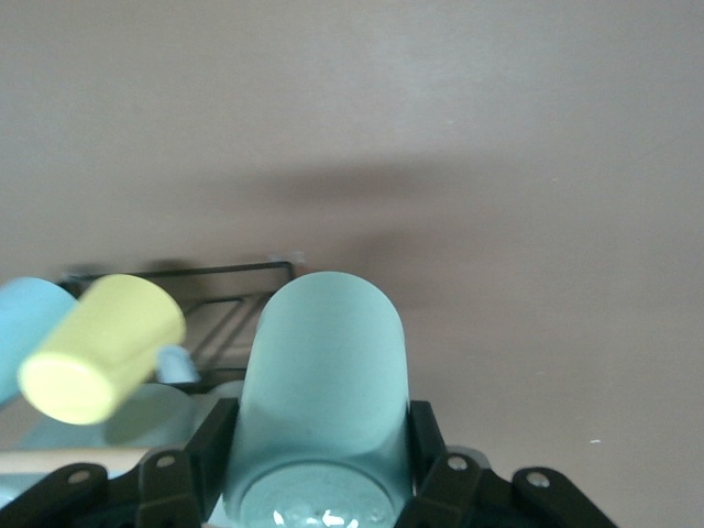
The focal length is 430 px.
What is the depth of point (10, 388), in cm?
27.5
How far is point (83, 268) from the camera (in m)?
0.41
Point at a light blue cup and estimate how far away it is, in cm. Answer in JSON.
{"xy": [319, 459], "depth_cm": 11.3}
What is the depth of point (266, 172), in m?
0.36
